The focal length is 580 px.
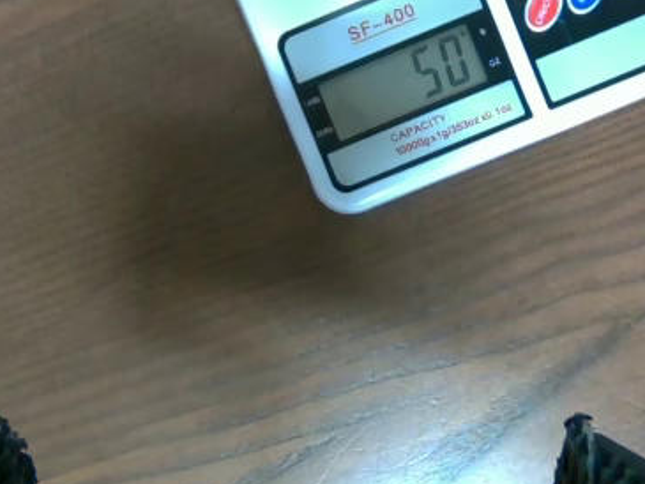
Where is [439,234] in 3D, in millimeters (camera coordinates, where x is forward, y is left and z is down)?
(199, -39, -3)

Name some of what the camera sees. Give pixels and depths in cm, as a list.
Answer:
- display (407,87): 18.7 cm

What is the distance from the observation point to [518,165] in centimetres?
20.1

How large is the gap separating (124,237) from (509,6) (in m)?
0.15

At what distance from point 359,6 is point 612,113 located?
3.70 inches

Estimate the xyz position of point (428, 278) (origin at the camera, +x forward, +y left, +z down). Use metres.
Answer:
(0.197, -0.036, 0.012)

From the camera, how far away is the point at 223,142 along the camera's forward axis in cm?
20.3

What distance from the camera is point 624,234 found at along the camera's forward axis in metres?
0.20

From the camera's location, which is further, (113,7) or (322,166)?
(113,7)

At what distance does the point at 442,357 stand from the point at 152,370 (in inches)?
3.90

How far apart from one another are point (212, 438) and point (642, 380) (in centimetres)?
14.5

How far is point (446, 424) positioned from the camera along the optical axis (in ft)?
0.63

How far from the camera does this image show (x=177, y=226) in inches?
7.86

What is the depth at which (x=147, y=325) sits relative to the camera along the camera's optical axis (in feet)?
0.64

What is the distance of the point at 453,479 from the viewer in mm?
190

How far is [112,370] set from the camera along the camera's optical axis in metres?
0.19
